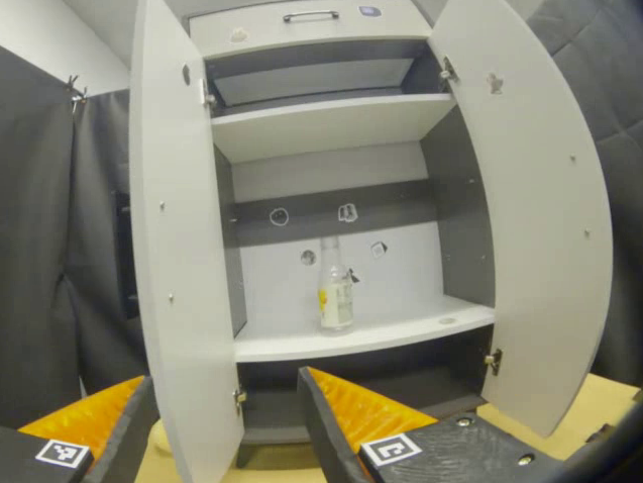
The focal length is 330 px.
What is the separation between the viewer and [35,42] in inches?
44.53

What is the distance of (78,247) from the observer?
875mm

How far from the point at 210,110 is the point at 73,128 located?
0.946 metres

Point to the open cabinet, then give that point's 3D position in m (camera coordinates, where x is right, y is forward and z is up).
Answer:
(320, 26), at (0.037, 0.542, 0.499)

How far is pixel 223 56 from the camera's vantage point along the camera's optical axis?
533 mm

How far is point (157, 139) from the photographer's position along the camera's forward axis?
0.278m

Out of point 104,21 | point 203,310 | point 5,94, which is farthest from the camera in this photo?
point 104,21

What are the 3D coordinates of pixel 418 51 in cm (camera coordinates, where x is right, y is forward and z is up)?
(26.6, 61.1, 47.6)

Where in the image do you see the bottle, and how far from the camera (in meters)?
(335, 299), 0.605 meters

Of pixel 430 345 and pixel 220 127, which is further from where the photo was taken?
pixel 430 345

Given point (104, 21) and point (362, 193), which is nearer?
point (362, 193)

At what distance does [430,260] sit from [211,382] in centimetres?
65.9

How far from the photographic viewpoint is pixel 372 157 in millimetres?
837

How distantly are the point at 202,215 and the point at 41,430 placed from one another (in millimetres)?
372

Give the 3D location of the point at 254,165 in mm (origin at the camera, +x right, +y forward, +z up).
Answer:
(-170, 814, 228)

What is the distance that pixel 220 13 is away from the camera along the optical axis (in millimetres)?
531

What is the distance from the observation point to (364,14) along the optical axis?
21.70 inches

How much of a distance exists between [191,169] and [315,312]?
21.98 inches

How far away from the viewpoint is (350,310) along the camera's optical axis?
0.622 meters
